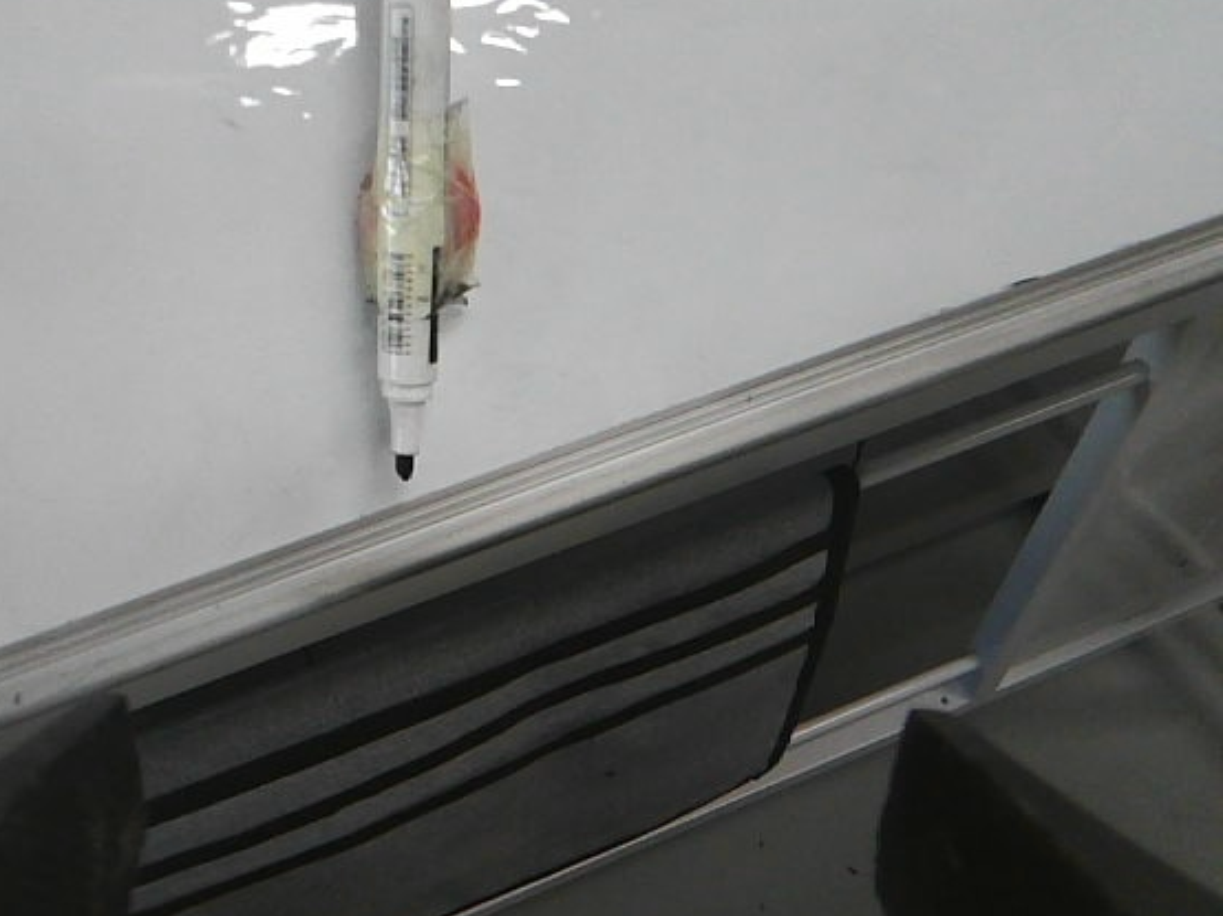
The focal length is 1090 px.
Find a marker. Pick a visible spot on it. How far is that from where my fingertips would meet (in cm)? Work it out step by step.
Where the fingertips would meet: pixel (513, 779), depth ≈ 11.6 cm
Marker: pixel (411, 160), depth ≈ 24.5 cm
Forward = object depth - fingertip depth = 24.5 - 11.6 = 12.9 cm
Right of the fingertips ≈ -2.3 cm
Down from the fingertips ≈ -10.3 cm
Distance = √(forward² + right² + down²) = √(12.9² + (-2.3)² + (-10.3)²) = 16.7 cm
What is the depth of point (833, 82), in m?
0.29
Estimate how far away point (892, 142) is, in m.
0.30
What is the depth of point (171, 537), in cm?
27.6
